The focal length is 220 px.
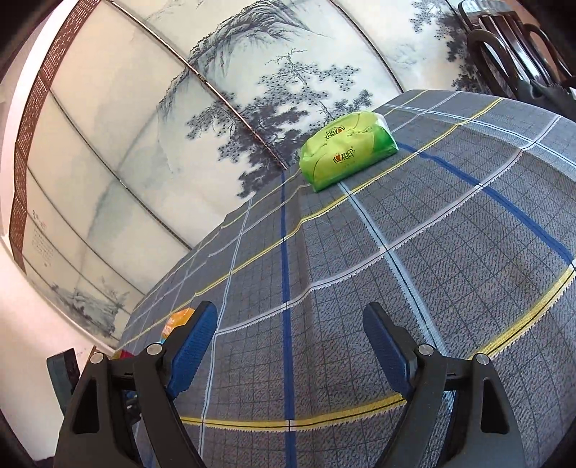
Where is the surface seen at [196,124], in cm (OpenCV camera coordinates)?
(-28.2, -36.7, 56.4)

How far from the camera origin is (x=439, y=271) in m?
0.120

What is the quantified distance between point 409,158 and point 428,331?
0.207 m

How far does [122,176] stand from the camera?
642 mm

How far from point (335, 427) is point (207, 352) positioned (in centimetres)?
18.5

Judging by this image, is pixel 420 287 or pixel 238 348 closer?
pixel 420 287

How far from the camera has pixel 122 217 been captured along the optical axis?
74.1 centimetres

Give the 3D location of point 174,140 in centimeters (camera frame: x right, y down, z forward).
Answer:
(-37.1, -33.3, 58.9)

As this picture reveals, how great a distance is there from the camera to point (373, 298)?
0.144m

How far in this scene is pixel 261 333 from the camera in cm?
19.4

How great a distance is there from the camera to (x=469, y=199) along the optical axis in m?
0.132

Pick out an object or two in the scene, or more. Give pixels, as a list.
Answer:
- orange packet (176, 320)

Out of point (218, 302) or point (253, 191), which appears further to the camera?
point (253, 191)

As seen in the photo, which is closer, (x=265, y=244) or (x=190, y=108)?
(x=265, y=244)

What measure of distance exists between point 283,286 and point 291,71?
611 mm

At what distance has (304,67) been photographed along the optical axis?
0.498 metres

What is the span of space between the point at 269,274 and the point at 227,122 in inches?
20.92

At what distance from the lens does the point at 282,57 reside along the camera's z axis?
1.552ft
